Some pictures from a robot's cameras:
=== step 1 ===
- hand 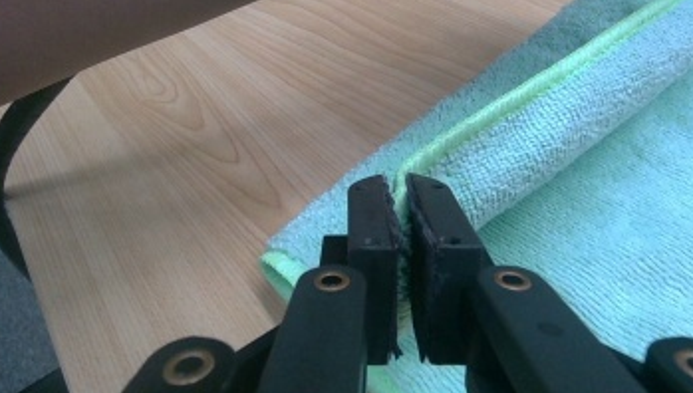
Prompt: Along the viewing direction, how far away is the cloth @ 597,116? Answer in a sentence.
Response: I'd estimate 149 millimeters.

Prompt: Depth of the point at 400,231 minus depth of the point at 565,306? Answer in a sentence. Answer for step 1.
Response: My estimate is 27 millimeters.

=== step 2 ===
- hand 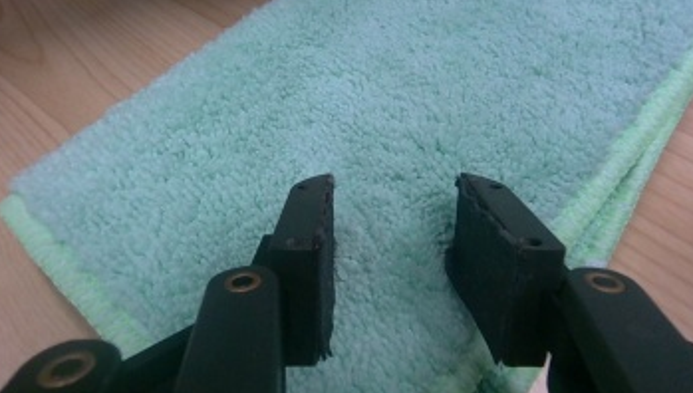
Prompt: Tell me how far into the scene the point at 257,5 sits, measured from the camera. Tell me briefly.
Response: Approximately 171 millimeters.

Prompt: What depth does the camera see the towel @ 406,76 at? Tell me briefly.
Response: 130 millimeters from the camera.

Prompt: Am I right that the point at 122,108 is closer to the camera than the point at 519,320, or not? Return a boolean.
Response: False

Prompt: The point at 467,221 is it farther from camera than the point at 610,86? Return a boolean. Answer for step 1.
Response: False

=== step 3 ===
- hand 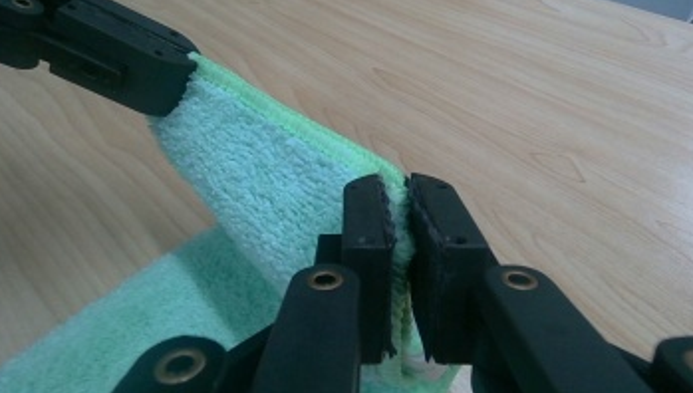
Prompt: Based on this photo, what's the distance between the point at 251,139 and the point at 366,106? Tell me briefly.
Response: Roughly 167 millimeters in a straight line.

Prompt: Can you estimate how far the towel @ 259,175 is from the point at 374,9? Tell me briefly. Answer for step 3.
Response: Around 300 millimeters, point to point.

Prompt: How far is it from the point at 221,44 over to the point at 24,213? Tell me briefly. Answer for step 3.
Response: Roughly 183 millimeters.

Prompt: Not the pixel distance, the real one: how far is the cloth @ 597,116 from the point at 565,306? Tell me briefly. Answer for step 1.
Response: Somewhere around 112 millimeters.

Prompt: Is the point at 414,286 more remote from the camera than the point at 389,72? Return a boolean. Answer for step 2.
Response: False

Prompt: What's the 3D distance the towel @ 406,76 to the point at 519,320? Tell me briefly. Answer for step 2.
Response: Somewhere around 83 millimeters.

